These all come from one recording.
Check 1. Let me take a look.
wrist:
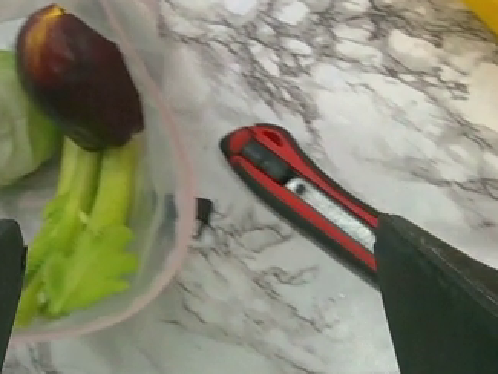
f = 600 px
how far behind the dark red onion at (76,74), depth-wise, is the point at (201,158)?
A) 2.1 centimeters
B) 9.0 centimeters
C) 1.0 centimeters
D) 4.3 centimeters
B) 9.0 centimeters
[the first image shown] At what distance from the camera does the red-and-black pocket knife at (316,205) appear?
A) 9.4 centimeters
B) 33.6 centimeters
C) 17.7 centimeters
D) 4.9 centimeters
B) 33.6 centimeters
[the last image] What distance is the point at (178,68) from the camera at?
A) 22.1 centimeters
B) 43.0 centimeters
B) 43.0 centimeters
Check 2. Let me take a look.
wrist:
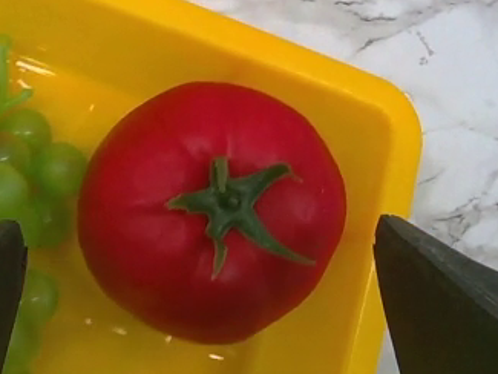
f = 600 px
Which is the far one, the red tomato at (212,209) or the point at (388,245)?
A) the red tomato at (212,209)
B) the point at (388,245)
A) the red tomato at (212,209)
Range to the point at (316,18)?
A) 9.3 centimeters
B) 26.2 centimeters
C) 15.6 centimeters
B) 26.2 centimeters
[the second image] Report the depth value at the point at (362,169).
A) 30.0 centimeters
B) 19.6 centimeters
B) 19.6 centimeters
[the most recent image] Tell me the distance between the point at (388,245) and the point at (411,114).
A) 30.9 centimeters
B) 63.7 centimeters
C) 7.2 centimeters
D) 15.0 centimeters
C) 7.2 centimeters
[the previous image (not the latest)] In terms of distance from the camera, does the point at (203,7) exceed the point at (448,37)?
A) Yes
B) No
A) Yes
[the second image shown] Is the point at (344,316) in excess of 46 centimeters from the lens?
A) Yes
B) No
B) No
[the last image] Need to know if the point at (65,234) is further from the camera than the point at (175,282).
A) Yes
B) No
A) Yes
